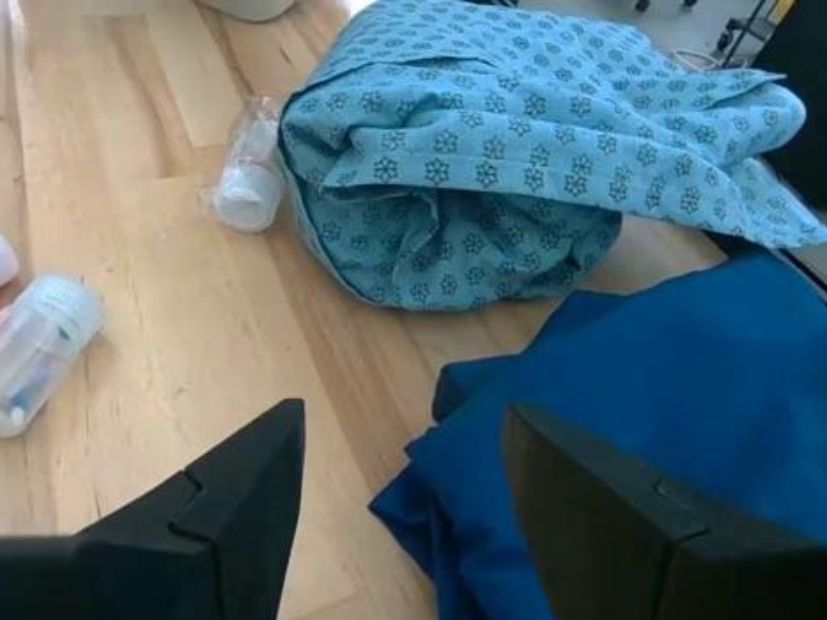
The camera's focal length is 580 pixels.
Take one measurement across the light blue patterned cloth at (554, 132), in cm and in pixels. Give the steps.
True size: about 24.6 cm
Opposite edges: (289, 176), (793, 94)
Size in the image = sqrt((793 - 289)^2 + (176 - 94)^2) = 511 px
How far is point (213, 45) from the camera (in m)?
0.429
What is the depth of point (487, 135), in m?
0.213
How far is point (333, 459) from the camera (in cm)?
23.0
